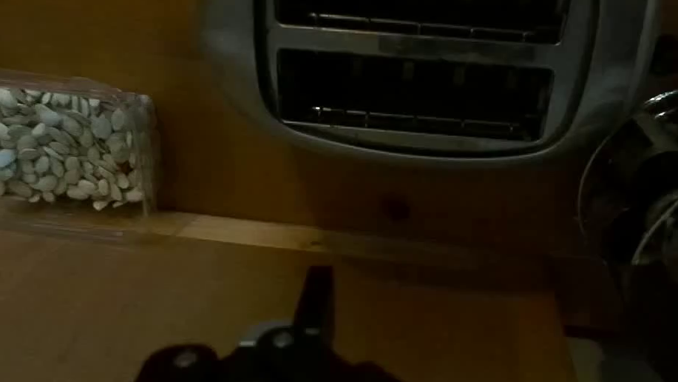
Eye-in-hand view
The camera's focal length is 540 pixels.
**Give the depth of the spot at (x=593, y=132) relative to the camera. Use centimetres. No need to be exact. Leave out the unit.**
28

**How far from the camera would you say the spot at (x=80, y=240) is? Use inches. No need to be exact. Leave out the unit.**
21

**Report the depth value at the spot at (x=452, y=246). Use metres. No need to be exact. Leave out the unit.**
0.52

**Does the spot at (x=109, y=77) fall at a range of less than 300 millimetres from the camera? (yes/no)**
no

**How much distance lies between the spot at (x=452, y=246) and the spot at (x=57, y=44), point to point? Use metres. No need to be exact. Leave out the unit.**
0.40

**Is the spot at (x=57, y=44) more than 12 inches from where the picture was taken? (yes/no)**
yes

